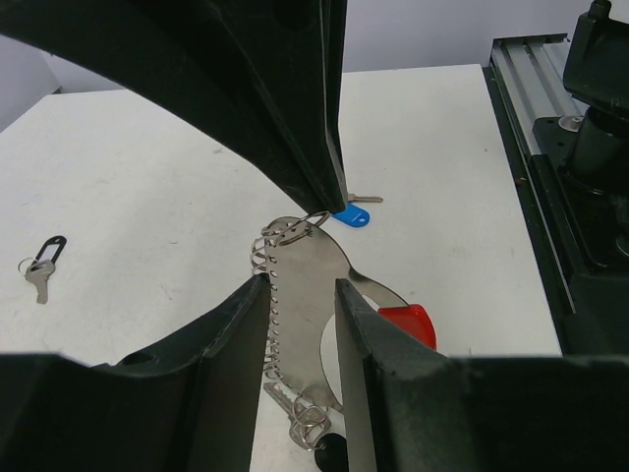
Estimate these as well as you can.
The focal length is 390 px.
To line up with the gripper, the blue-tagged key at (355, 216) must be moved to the left in this image.
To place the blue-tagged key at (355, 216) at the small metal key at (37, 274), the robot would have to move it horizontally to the left in the image.
